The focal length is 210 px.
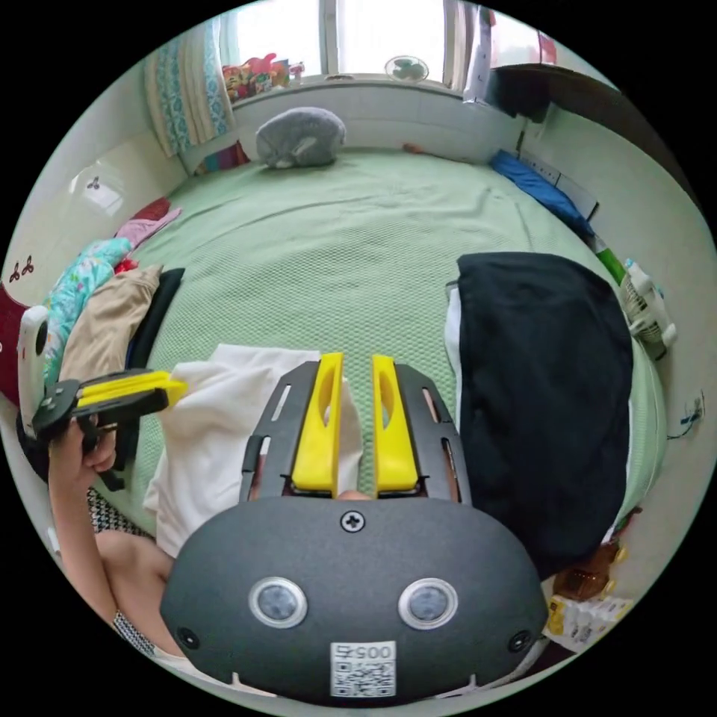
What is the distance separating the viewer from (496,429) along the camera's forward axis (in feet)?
0.551

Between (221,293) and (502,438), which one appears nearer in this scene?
(502,438)

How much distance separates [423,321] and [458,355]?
7.6cm

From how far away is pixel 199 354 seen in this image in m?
0.289

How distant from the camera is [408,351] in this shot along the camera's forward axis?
27.5 cm

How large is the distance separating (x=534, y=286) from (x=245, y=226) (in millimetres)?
646

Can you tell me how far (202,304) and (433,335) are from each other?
420 millimetres

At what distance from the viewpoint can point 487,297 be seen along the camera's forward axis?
215mm

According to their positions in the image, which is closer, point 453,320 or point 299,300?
point 453,320

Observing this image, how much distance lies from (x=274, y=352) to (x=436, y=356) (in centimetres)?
22.2

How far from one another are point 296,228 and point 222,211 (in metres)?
0.414

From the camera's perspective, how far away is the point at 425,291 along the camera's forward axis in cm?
31.9

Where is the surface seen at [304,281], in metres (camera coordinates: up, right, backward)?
(0.144, -0.100, -0.345)

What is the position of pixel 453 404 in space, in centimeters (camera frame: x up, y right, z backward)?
(-5.0, 11.3, -23.9)

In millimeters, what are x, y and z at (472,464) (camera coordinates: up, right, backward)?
(-95, 104, -167)

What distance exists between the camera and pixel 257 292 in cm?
34.0

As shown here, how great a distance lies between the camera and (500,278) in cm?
21.9

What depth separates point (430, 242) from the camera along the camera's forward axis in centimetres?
37.7

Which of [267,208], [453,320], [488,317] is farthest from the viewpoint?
[267,208]

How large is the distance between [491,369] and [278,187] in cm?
90.1

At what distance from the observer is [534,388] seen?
16.0cm

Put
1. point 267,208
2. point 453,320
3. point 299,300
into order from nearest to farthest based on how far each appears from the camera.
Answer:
point 453,320 → point 299,300 → point 267,208

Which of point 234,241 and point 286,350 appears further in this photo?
point 234,241
